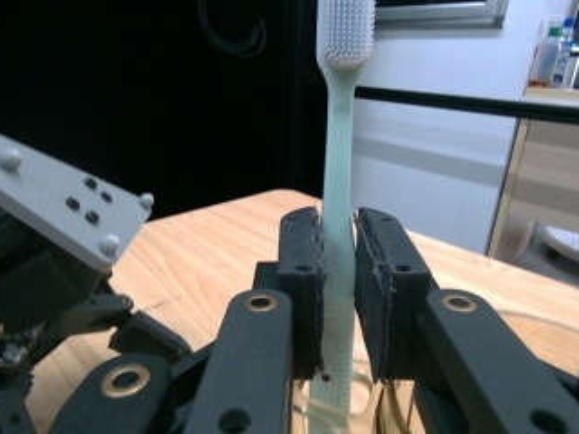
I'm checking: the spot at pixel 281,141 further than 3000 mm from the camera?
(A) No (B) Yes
A
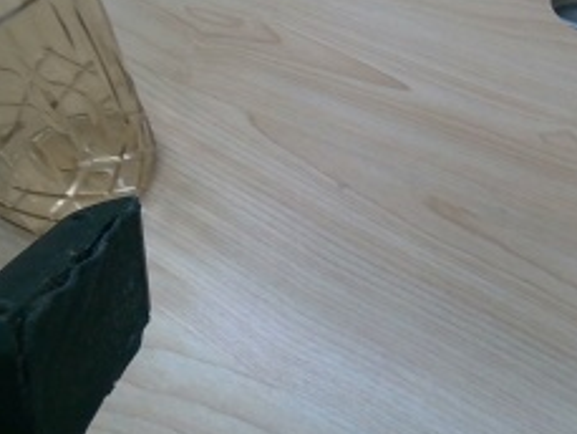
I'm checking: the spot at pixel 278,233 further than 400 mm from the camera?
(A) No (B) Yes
A
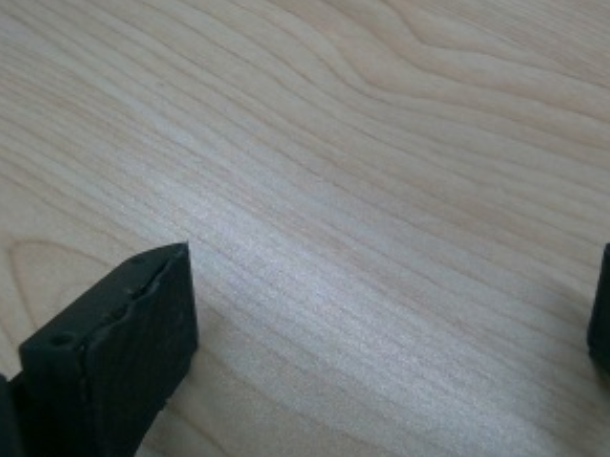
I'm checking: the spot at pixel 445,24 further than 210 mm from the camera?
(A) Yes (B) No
B
